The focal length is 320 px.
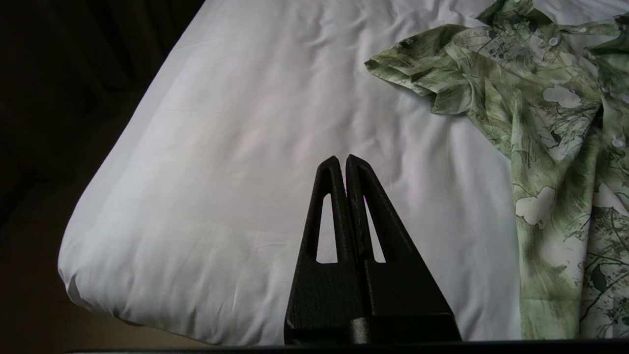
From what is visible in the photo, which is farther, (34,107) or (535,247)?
(34,107)

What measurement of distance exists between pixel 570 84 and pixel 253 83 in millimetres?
466

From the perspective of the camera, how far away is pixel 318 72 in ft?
1.555

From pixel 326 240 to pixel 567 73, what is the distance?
1.537 ft

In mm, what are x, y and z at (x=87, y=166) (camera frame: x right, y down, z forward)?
(-881, -61, 1231)

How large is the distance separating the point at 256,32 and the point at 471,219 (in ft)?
1.410

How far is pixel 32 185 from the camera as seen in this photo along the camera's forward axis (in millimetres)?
1133

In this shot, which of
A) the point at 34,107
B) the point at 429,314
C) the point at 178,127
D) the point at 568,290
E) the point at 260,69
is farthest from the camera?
the point at 34,107

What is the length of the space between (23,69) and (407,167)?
1198 millimetres

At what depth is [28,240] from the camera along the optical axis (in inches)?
42.31

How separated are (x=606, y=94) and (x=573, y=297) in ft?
1.082

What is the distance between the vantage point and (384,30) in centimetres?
56.3

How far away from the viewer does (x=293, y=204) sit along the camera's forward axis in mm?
332

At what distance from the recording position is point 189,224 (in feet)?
1.019

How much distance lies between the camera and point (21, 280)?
99.6 centimetres

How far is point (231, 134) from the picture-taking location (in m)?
0.379

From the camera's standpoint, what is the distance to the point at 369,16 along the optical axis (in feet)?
1.923

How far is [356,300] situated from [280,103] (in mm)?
376

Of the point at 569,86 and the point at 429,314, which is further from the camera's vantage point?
the point at 569,86

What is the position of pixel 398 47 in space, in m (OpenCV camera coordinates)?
(0.128, -0.205, 0.482)

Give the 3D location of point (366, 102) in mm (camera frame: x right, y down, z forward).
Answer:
(71, -111, 441)

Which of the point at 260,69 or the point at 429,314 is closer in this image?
the point at 429,314

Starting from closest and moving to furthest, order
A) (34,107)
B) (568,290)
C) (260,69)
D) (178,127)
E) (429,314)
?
(429,314)
(568,290)
(178,127)
(260,69)
(34,107)
